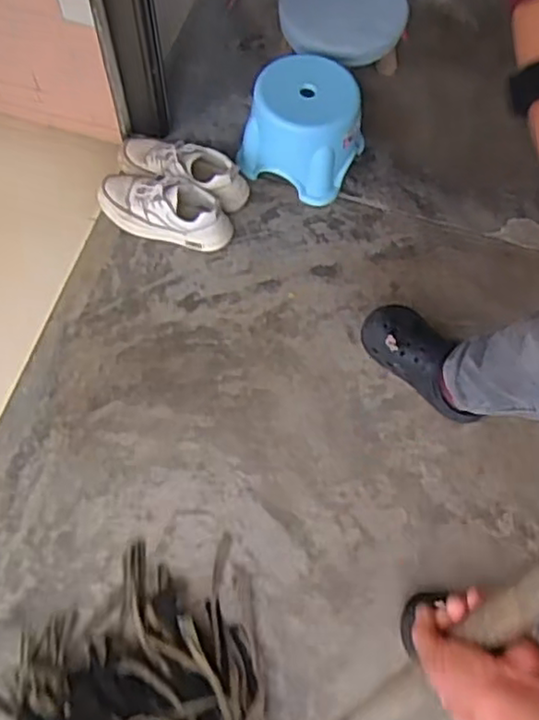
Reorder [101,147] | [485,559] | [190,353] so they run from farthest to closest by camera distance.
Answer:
[101,147]
[190,353]
[485,559]

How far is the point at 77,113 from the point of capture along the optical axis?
133.4 centimetres

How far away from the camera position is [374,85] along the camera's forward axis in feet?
4.78

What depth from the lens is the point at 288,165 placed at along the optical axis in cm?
128.7

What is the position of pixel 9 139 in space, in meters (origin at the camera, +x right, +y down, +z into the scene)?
(-0.525, -0.447, 1.365)

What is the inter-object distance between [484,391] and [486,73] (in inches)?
34.74

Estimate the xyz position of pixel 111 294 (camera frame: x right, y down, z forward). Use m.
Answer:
(-0.289, -0.122, 1.252)

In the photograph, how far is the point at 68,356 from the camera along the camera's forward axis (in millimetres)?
1219

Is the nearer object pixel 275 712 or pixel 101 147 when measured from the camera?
pixel 275 712

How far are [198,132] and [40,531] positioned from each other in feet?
2.71

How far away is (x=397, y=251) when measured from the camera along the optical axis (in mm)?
1308

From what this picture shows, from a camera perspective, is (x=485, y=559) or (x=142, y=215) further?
(x=142, y=215)

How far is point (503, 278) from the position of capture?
1299 millimetres

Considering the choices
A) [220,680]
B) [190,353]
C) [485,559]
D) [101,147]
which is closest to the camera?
[220,680]

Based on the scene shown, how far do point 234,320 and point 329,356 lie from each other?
186mm

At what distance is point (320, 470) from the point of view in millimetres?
1154

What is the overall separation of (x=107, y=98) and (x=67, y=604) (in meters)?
0.88

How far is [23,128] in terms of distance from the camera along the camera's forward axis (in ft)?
4.51

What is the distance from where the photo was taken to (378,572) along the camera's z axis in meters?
1.10

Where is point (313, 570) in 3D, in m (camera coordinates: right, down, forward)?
(0.069, 0.327, 1.101)

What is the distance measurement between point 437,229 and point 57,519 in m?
0.87

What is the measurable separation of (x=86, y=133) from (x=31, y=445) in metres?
0.64

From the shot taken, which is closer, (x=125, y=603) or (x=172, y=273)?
(x=125, y=603)
